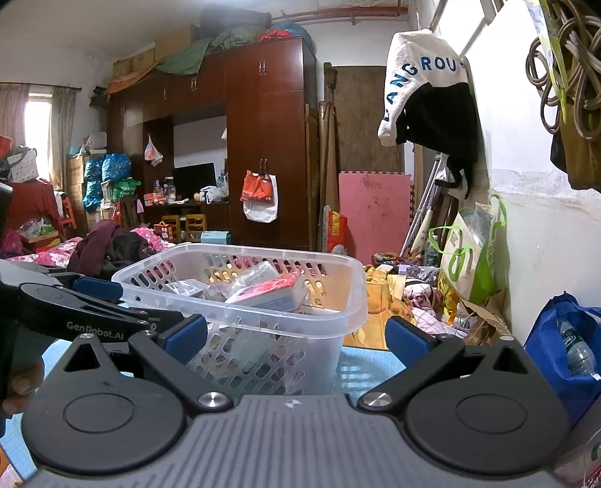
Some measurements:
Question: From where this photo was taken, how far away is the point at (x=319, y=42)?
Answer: 2.49 m.

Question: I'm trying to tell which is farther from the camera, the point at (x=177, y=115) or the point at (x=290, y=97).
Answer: I think the point at (x=177, y=115).

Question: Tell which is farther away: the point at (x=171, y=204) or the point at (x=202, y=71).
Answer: The point at (x=171, y=204) is more distant.

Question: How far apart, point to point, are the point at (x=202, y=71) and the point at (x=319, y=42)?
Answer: roughly 1.32 m

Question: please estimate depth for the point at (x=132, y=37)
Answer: Somewhere near 2.37 m.

